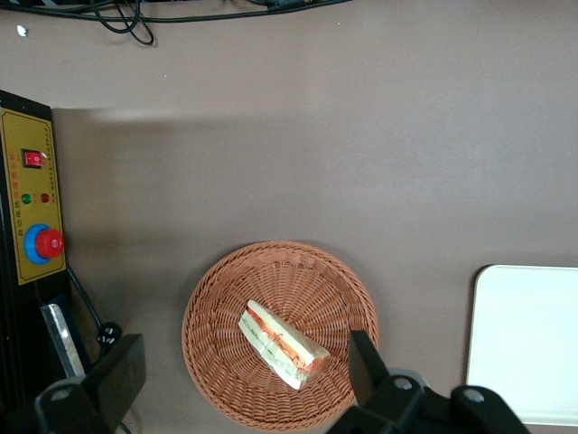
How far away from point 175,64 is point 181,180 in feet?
0.585

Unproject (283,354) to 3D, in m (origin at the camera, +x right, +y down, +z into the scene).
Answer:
(-0.011, 0.178, 0.468)

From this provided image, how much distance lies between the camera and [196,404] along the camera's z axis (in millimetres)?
589

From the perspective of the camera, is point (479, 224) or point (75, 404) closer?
point (75, 404)

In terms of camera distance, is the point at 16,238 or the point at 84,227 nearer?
the point at 16,238

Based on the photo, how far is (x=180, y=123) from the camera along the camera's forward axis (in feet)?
1.799

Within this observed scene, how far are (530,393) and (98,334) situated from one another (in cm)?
71.0

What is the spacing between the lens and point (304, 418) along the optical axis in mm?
536

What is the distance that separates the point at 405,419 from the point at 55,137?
25.13 inches

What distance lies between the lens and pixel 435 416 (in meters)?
0.100

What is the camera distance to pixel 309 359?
44.8 centimetres

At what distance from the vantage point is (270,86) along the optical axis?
1.777 ft

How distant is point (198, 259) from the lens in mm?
567

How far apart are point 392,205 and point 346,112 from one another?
163 mm

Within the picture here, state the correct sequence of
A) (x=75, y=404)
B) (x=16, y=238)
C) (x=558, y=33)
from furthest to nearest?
(x=558, y=33)
(x=16, y=238)
(x=75, y=404)

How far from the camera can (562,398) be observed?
22.57 inches

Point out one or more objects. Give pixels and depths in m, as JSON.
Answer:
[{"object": "sandwich", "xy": [282, 344], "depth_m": 0.476}, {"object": "red button", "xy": [50, 243], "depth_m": 0.510}, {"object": "basket", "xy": [217, 280], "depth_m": 0.524}]

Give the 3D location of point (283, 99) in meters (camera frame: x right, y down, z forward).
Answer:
(-0.013, -0.189, 0.543)
